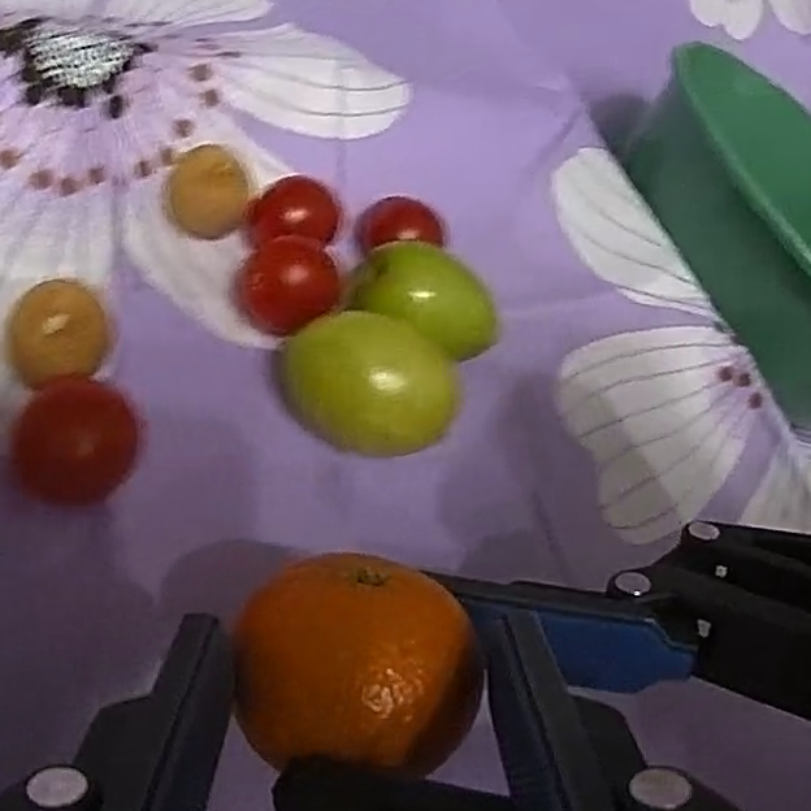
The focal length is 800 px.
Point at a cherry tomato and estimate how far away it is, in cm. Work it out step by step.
Position in the image: (73, 441)
Endpoints: (73, 508), (79, 378)
Span in the image = sqrt((79 - 73)**2 + (508 - 378)**2) = 130 px
Actual span ~ 2.8 cm
Depth = focal length * actual span / span in the image = 800 * 2.8 / 130 = 17.2 cm
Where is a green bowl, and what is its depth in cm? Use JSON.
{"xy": [785, 291], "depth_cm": 26.8}
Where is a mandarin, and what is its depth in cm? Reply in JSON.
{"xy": [355, 675], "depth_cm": 11.1}
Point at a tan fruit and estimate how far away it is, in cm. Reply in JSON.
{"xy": [60, 333], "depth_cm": 17.0}
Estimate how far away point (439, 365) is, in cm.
20.6
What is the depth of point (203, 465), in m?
0.193
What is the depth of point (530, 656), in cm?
10.5
